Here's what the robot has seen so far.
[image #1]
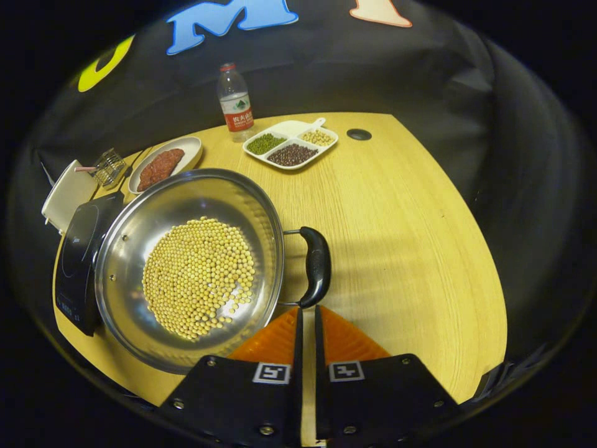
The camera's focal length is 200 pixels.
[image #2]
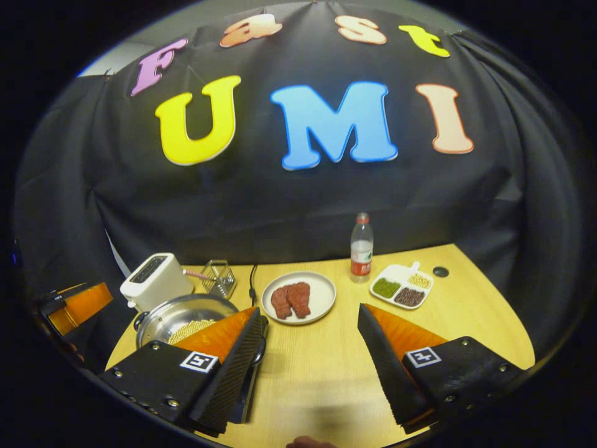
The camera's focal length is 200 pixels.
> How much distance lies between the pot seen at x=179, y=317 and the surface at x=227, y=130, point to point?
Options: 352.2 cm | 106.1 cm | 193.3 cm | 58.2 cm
58.2 cm
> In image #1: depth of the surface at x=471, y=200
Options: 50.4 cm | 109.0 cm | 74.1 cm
50.4 cm
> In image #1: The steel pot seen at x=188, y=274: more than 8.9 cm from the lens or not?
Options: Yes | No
Yes
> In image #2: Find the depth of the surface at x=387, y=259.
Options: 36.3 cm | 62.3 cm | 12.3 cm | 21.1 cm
62.3 cm
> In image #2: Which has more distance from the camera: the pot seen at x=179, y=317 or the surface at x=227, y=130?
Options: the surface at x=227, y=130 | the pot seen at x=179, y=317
the surface at x=227, y=130
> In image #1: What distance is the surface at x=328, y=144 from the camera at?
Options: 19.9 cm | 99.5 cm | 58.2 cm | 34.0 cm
34.0 cm
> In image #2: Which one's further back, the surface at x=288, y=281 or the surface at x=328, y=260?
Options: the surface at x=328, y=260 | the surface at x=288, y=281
the surface at x=328, y=260
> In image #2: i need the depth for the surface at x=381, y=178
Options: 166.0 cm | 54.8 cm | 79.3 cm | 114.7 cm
54.8 cm
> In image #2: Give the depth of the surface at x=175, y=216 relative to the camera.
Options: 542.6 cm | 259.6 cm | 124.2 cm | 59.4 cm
59.4 cm
